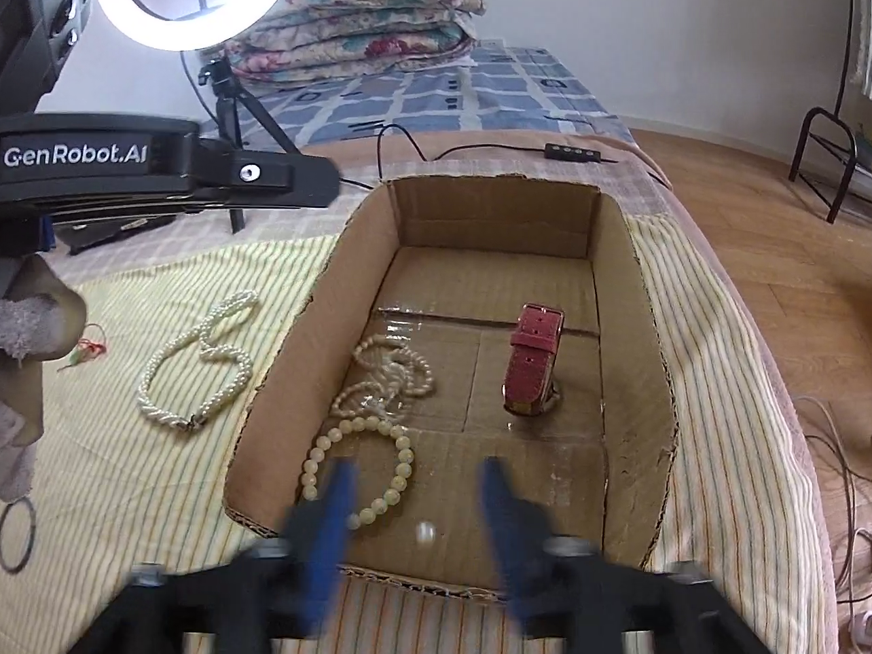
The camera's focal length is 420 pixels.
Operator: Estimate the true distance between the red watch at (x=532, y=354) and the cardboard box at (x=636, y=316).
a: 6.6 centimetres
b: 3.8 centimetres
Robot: a
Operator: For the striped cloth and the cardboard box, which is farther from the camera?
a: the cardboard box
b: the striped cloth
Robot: b
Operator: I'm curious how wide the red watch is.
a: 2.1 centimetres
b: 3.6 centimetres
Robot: a
